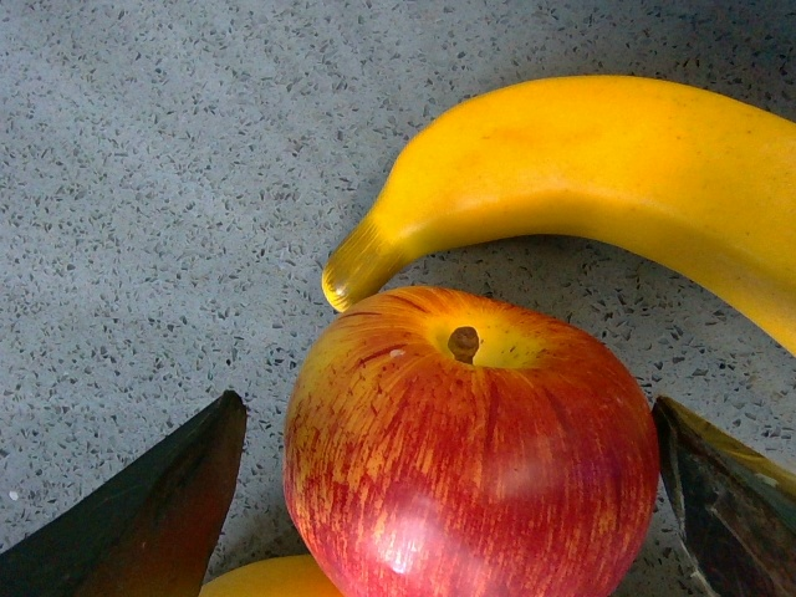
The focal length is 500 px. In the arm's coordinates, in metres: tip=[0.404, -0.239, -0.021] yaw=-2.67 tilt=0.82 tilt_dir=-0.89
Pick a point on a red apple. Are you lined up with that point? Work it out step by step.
Red apple: at (499, 475)
Going straight down, the gripper lands at: (441, 410)
Error right in the image ~ 0.011 m
Error up in the image ~ -0.011 m
Image right, in the arm's axes = (cos(yaw), sin(yaw)) = (cos(-2.67), sin(-2.67)) = (-0.891, -0.454)
Image up, in the arm's axes = (-sin(yaw), cos(yaw)) = (0.454, -0.891)
Move = error right * image right + error up * image up = 0.011 * (-0.891, -0.454) + (-0.011) * (0.454, -0.891) = (-0.015, 0.005) m
Goal = tip + move = (0.404, -0.239) + (-0.015, 0.005) = (0.389, -0.234) m
Distance to move = sqrt((-0.015)**2 + 0.005**2) = 0.016 m
Lined up (within 0.02 m)? 0.016 < 0.02, so yes
